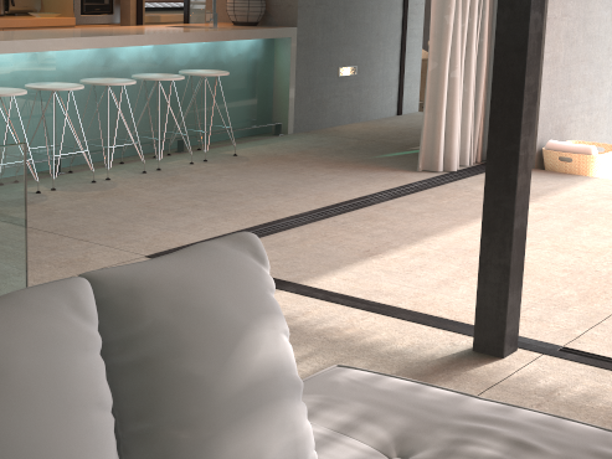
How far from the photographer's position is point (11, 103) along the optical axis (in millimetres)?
6941

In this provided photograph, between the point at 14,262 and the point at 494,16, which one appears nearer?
the point at 14,262

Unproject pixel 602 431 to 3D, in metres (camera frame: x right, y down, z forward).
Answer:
(0.64, 0.44, 2.47)

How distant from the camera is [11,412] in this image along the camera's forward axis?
5.05ft

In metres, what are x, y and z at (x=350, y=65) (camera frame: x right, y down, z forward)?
(0.40, -1.49, 9.94)

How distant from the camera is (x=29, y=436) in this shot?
5.11ft

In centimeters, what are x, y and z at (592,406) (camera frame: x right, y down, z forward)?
(93, 57, 369)

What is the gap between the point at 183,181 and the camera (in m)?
7.10

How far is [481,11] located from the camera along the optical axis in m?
7.87

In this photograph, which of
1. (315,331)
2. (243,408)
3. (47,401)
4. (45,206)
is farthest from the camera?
(45,206)

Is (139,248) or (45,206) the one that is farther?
(45,206)

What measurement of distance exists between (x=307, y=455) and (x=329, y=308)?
247cm

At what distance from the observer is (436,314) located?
464cm

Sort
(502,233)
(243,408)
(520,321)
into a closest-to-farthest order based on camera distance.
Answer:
(243,408) → (502,233) → (520,321)

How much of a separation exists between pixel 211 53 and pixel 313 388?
618cm

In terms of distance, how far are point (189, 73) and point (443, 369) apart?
4380 mm

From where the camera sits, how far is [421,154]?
773cm

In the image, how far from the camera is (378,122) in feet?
33.7

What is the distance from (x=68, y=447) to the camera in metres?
1.62

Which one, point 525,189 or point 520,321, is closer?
point 525,189

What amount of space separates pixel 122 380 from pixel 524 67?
2.42 m

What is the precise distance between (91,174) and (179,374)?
554 cm

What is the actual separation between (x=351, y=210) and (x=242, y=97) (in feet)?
9.01
